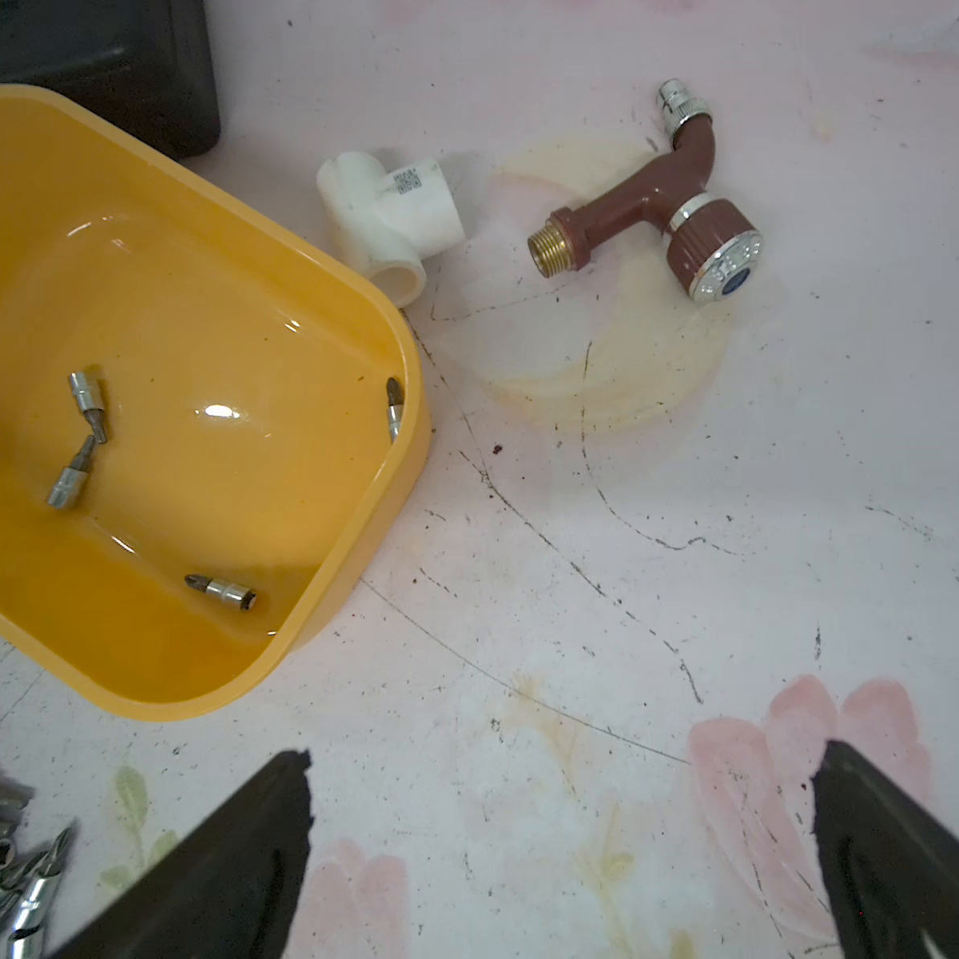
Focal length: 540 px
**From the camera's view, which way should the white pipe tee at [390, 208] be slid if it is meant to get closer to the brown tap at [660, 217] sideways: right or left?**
Right

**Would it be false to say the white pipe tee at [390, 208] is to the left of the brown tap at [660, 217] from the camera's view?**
No

